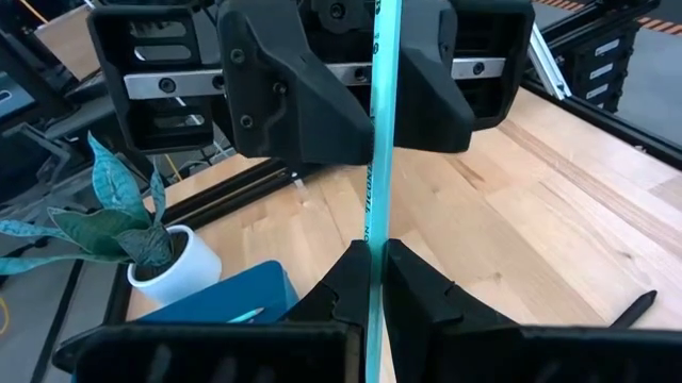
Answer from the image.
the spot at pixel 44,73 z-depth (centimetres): 79.0
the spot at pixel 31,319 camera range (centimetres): 186.1
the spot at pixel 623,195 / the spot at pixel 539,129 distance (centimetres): 15.1
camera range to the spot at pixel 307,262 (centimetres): 46.3
